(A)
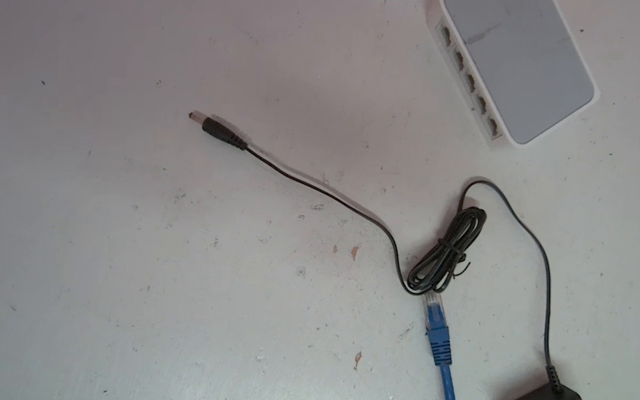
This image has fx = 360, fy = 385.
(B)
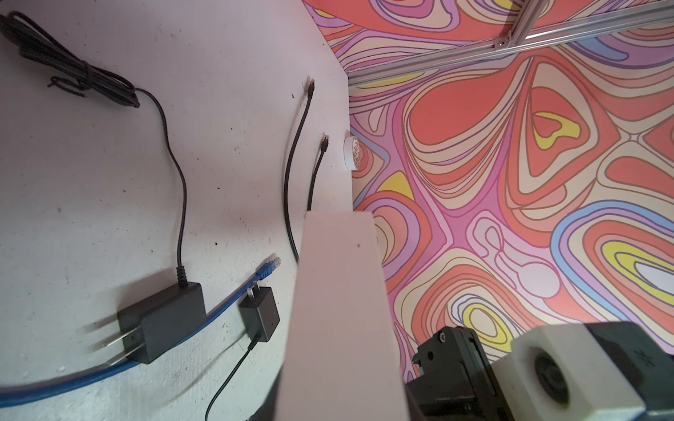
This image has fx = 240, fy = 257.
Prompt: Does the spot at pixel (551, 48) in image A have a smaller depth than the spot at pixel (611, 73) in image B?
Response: yes

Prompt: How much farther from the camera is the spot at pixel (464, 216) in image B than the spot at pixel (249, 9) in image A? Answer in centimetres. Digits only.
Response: 45.3

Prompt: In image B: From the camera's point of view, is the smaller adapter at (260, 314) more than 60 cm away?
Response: no

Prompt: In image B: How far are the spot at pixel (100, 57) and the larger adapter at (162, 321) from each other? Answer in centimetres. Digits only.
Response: 17.7

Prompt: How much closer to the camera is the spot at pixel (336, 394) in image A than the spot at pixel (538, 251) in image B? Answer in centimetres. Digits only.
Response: 41.5

